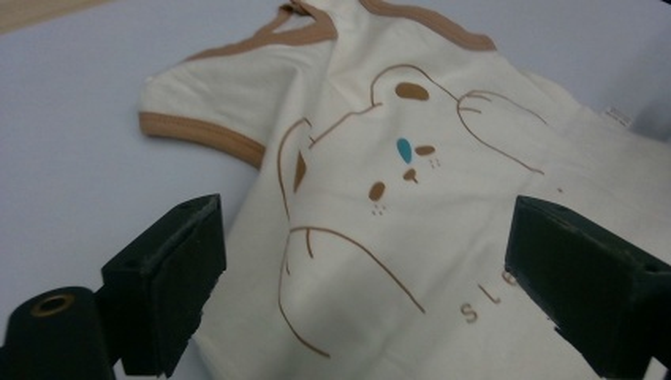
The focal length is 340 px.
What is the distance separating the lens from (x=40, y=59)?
0.213 meters

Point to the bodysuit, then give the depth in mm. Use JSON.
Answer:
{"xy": [442, 119], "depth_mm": 217}

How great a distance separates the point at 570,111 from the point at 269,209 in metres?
0.214

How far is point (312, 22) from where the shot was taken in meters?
0.255

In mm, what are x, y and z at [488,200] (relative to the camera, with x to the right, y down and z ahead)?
(83, 5, 187)

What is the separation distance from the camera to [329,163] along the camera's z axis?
19.0cm

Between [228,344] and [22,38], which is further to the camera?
[22,38]

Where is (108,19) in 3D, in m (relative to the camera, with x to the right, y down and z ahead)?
(-0.160, -0.120, 0.239)

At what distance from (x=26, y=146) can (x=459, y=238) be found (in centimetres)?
23.0

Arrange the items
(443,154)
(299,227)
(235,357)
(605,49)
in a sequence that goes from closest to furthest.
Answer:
(235,357) < (299,227) < (443,154) < (605,49)

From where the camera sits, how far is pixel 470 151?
0.673 ft

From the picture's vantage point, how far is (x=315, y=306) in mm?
150

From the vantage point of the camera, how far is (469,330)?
0.494ft

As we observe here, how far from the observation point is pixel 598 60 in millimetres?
271

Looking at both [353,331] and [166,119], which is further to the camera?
[166,119]

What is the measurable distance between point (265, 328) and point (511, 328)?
109 mm

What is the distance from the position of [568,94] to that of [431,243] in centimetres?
17.0

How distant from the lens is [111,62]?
0.217 metres
